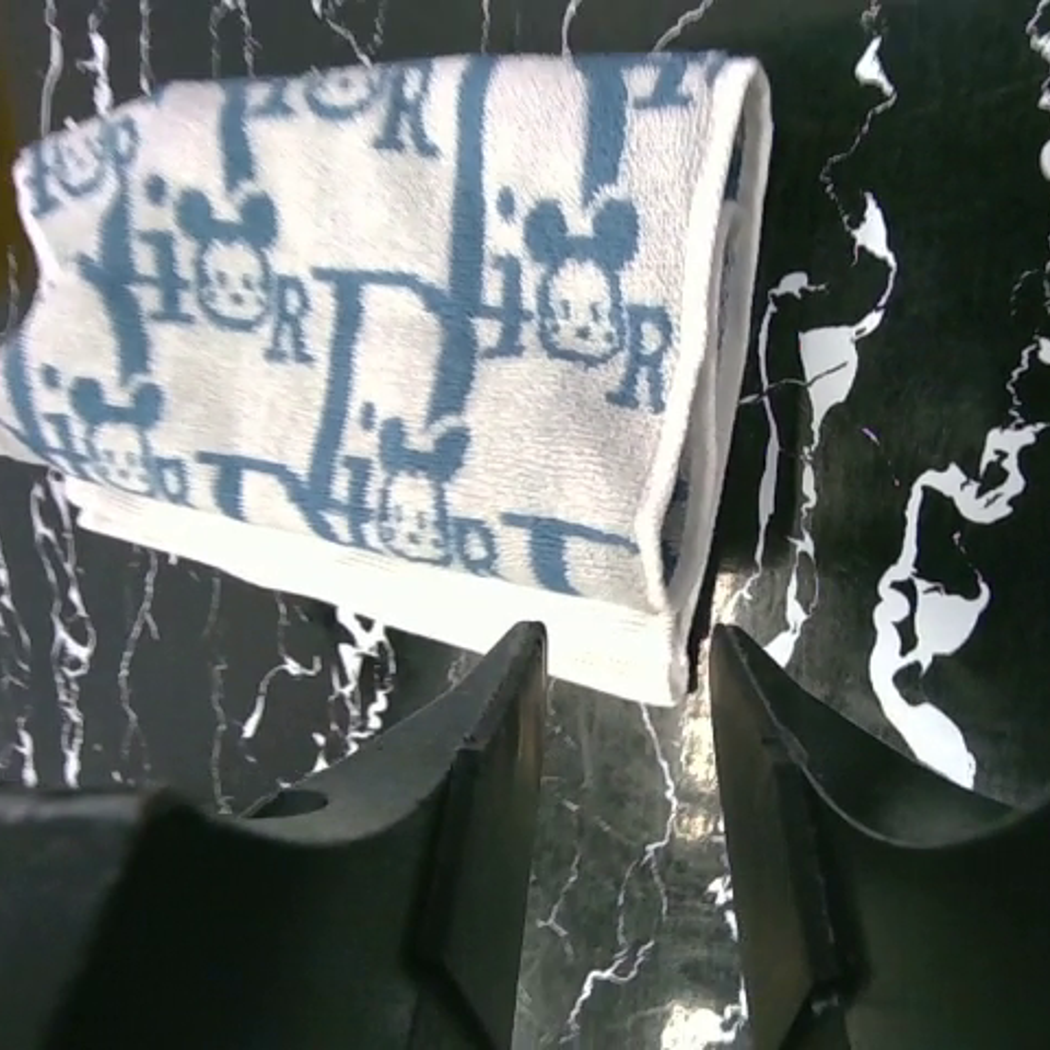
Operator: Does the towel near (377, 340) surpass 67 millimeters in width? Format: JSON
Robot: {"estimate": true}
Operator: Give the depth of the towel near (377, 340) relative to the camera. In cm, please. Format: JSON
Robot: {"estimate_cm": 21.9}
